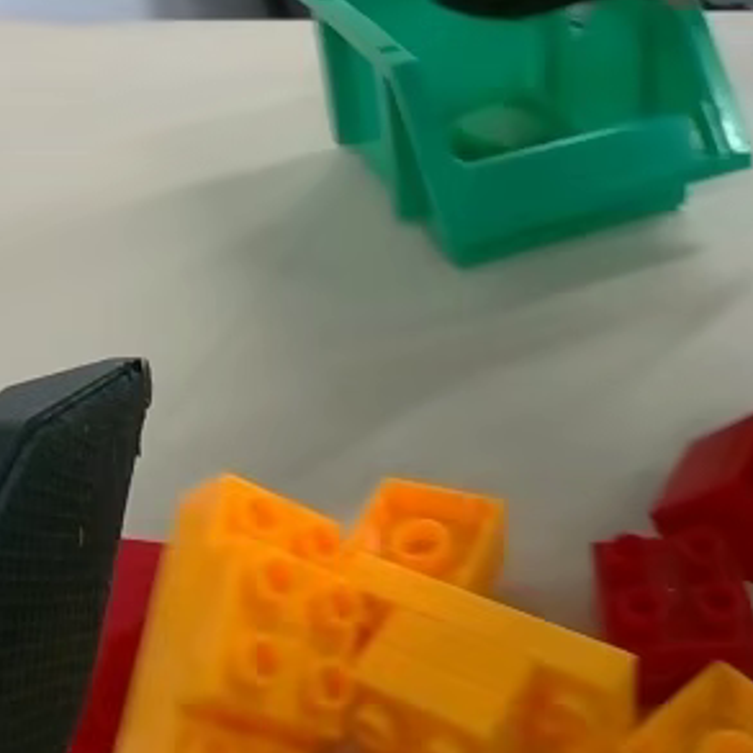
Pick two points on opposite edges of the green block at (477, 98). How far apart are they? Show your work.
Real span ≈ 17.7 cm
Edges: (338, 136), (710, 36)
Span in the image = √((710 − 338)² + (136 − 36)²) = 385 px
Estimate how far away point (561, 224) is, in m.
0.384
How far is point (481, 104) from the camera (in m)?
0.496
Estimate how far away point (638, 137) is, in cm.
36.8
